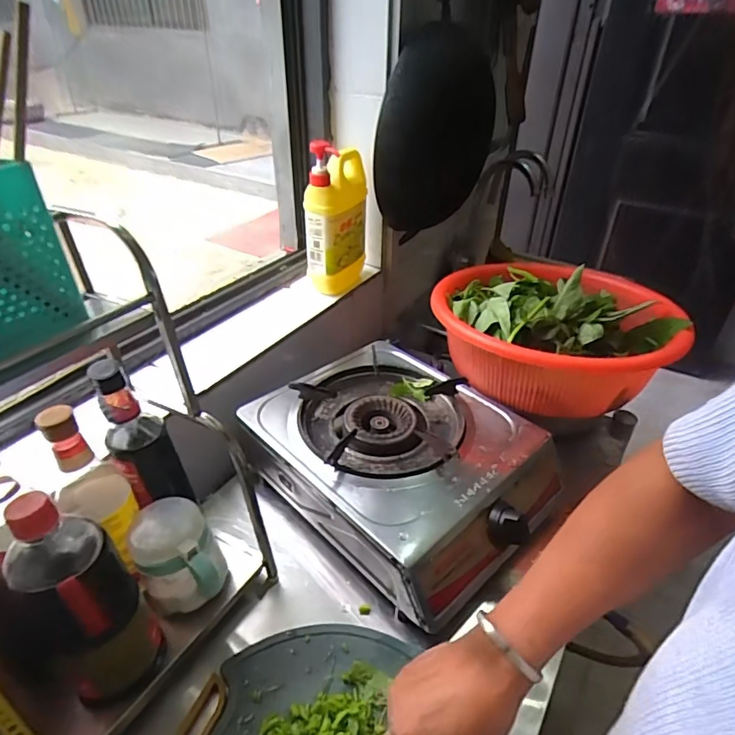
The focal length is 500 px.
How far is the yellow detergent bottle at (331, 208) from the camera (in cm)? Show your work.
Endpoints: (328, 141), (324, 295)
Physical span: about 26.7 cm
Span in pixels = sqrt((328 - 324)^2 + (295 - 141)^2) = 154 px
Depth = focal length * physical span / span in pixels = 500 * 26.7 / 154 = 86.7 cm
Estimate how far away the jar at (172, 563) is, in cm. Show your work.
Endpoints: (150, 504), (201, 607)
Physical span: about 12.5 cm
Span in pixels = sqrt((201 - 150)^2 + (607 - 504)^2) = 115 px
Depth = focal length * physical span / span in pixels = 500 * 12.5 / 115 = 54.3 cm
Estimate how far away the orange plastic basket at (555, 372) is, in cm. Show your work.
Endpoints: (430, 310), (694, 329)
Physical span: about 41.6 cm
Span in pixels = sqrt((694 - 430)^2 + (329 - 310)^2) = 265 px
Depth = focal length * physical span / span in pixels = 500 * 41.6 / 265 = 78.5 cm
